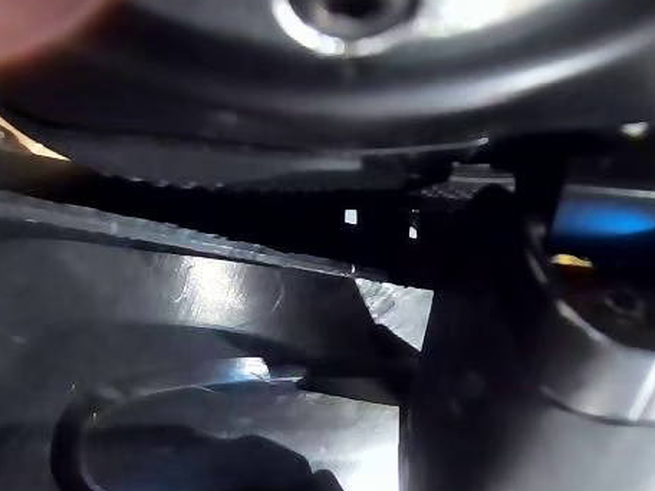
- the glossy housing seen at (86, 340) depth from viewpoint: 10.9cm
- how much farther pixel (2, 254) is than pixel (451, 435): 3.4cm
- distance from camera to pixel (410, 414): 8.4cm
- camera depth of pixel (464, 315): 6.2cm
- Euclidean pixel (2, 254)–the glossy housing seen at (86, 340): 2.7cm
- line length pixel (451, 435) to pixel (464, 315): 2.0cm
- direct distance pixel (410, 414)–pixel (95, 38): 7.8cm
